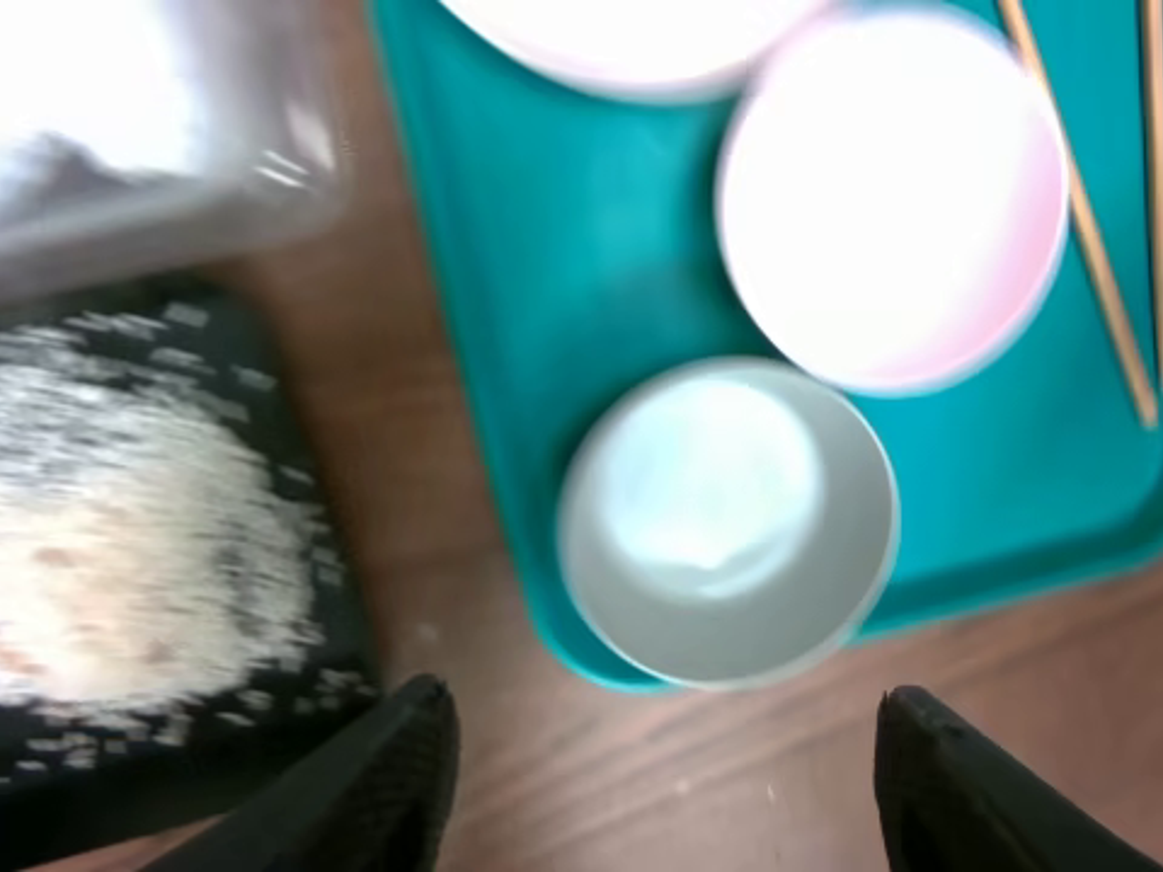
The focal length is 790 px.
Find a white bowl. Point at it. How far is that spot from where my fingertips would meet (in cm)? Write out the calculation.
Where the fingertips would meet: pixel (663, 717), depth ≈ 9.5 cm
White bowl: pixel (730, 500), depth ≈ 31.0 cm
Ahead = object depth − fingertip depth = 31.0 − 9.5 = 21.5 cm
Right of the fingertips ≈ 2.4 cm
Down from the fingertips ≈ -1.0 cm
Total distance = √(ahead² + right² + down²) = √(21.5² + 2.4² + (-1.0)²) = 21.7 cm
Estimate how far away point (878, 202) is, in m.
0.298
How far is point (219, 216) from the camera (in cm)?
26.3
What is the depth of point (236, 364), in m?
0.281
